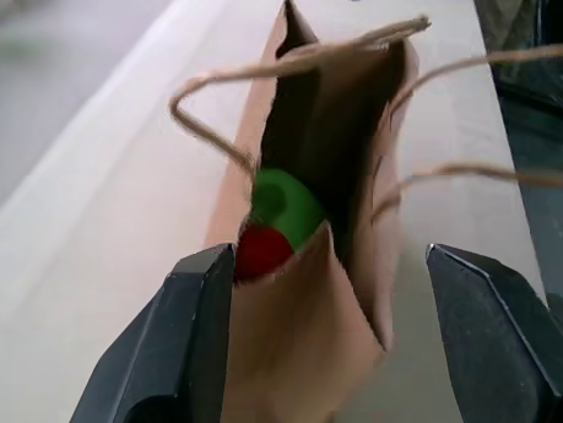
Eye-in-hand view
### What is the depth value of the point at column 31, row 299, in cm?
25.4cm.

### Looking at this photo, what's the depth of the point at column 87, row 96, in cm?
36.5cm.

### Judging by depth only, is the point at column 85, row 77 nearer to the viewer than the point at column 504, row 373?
No.

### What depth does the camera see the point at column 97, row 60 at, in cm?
39.2cm.

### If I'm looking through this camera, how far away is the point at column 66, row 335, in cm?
24.6cm.

